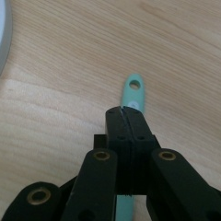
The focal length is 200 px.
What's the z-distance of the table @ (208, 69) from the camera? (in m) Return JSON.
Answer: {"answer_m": 0.149}
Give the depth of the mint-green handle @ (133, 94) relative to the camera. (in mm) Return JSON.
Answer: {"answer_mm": 136}
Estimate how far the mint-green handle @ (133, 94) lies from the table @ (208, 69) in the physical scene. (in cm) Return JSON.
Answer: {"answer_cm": 6.2}
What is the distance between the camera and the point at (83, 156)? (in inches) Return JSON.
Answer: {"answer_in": 5.0}
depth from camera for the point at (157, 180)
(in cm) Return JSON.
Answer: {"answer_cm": 6.6}
